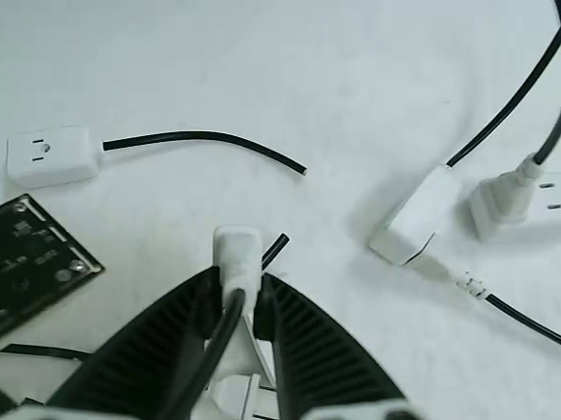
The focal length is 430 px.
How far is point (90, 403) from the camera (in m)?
0.081
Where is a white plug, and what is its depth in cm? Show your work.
Position in the image: (62, 154)
Edge pixels: (50, 130), (58, 183)
Apparent size = √((58 − 50)² + (183 − 130)²) = 54 px
True size ≈ 3.3 cm
Depth = focal length × true size / apparent size = 430 × 3.3 / 54 = 26.3 cm
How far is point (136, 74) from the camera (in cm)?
31.2
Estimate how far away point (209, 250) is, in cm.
25.6
